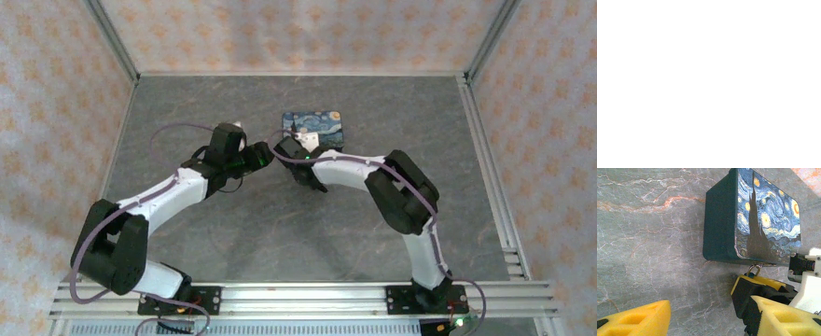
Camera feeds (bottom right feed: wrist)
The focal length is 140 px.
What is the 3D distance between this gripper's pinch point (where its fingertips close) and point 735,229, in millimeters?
96

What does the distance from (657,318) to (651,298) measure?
0.11 meters

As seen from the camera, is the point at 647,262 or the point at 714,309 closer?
the point at 647,262

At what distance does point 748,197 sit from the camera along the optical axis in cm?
18.0

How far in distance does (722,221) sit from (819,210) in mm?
611

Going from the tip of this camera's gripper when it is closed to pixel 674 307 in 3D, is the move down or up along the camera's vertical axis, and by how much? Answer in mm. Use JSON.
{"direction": "down", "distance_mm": 40}

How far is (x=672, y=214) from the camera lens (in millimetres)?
198

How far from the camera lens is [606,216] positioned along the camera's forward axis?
0.501 ft

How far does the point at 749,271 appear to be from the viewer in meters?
0.24

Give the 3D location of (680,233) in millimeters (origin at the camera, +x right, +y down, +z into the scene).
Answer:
(-39, -28, 201)

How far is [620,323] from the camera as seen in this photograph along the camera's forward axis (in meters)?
0.06

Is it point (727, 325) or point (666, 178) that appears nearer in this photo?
point (666, 178)

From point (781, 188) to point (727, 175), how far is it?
29.4cm

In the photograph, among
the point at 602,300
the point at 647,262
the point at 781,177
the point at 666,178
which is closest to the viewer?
the point at 602,300

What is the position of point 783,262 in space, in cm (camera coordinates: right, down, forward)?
(11.8, 1.5, 21.2)

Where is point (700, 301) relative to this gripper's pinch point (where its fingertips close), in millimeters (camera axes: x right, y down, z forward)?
(-11, 39, 114)

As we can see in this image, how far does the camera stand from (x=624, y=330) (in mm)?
58

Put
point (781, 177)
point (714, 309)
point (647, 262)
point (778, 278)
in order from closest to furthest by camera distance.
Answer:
1. point (647, 262)
2. point (714, 309)
3. point (778, 278)
4. point (781, 177)

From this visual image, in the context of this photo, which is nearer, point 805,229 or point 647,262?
point 647,262

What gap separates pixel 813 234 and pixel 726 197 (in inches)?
19.21

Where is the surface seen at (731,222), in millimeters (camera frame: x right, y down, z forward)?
(29, -36, 167)

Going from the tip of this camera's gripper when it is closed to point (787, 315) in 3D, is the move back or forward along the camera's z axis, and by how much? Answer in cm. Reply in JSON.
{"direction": "back", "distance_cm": 2.3}

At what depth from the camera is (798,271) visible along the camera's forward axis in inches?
5.67

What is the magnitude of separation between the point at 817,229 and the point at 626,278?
657mm

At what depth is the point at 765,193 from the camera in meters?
0.20

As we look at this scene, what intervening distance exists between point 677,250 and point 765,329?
0.500ft

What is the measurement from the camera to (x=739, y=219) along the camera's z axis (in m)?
0.17
